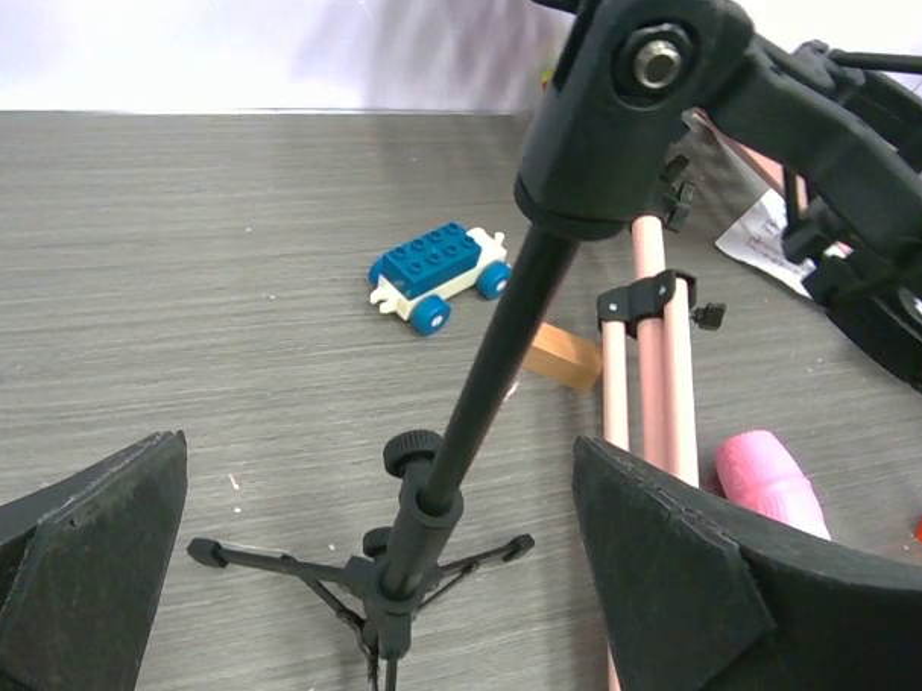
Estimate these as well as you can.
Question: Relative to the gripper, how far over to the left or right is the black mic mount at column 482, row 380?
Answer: Right 24 millimetres

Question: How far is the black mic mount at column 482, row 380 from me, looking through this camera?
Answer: About 155 millimetres

